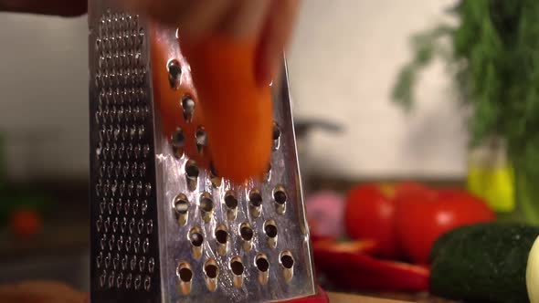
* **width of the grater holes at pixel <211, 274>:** 0.8 cm
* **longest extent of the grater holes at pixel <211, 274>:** 1.6 cm
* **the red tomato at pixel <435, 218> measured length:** 6.9 cm
